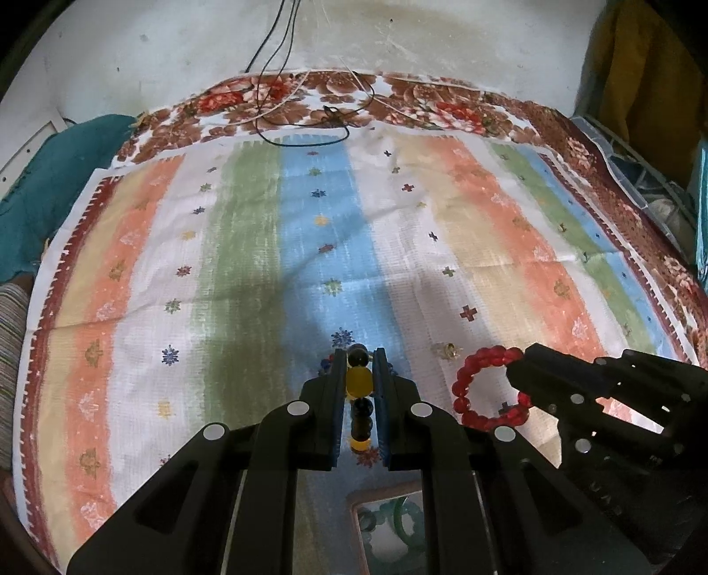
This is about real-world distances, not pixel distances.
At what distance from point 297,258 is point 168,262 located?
0.589ft

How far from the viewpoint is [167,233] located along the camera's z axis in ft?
1.056

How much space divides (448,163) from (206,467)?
569 millimetres

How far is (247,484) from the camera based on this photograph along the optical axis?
47 millimetres

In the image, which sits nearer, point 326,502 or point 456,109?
point 326,502

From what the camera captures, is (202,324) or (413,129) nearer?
(202,324)

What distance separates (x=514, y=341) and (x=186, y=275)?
15.65 inches

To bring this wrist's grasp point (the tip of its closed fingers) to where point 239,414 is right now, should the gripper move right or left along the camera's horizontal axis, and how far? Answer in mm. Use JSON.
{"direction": "left", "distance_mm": 107}

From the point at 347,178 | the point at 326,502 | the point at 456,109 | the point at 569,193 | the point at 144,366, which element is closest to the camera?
the point at 326,502

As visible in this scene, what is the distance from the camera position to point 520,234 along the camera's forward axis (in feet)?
1.244

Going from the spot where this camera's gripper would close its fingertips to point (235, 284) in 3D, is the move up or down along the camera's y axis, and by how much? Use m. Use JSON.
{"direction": "up", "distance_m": 0.043}

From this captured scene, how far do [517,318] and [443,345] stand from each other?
11.0cm

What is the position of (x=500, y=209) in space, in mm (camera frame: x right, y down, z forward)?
(246, -142, 412)

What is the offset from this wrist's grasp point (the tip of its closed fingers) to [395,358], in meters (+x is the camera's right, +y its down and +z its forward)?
(0.036, 0.029, 0.126)

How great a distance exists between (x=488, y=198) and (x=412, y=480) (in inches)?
17.51

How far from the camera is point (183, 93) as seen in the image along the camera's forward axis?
535mm

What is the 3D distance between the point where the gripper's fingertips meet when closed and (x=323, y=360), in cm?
12.6

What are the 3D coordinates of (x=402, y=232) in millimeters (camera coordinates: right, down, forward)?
(57, -76, 344)

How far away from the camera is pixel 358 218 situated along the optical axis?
360 mm

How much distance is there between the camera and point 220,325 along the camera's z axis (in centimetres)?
25.8

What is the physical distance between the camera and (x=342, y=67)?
61.1 centimetres

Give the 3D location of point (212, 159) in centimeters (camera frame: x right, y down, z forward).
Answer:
(-28.7, -26.0, 43.3)

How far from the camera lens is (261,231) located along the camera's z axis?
1.100ft

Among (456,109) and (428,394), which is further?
(456,109)

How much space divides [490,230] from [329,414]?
385 millimetres

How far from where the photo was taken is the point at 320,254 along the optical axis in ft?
1.047

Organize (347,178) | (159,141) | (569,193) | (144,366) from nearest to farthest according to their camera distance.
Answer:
(144,366), (347,178), (159,141), (569,193)
